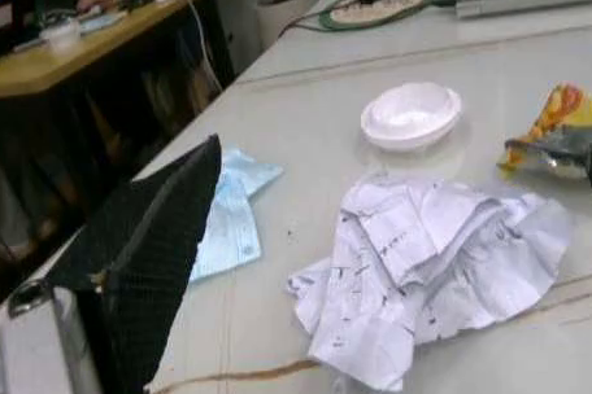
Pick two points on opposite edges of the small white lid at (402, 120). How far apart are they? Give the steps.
Actual span ≈ 9.3 cm
Edge pixels: (366, 139), (457, 93)
Span in pixels = √((457 - 366)² + (139 - 93)²) = 102 px
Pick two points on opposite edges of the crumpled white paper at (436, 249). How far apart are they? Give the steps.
Actual span ≈ 15.4 cm
Edge pixels: (305, 332), (528, 192)
Span in pixels = √((528 - 305)² + (332 - 192)²) = 263 px
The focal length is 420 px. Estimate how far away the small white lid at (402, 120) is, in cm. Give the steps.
Depth = focal length · actual span / span in pixels = 420 · 9.3 / 102 = 38.3 cm
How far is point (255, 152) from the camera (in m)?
0.432
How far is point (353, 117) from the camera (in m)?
0.445
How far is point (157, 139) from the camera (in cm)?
212.1
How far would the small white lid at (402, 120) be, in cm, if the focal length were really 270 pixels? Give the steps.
Depth = focal length · actual span / span in pixels = 270 · 9.3 / 102 = 24.6 cm
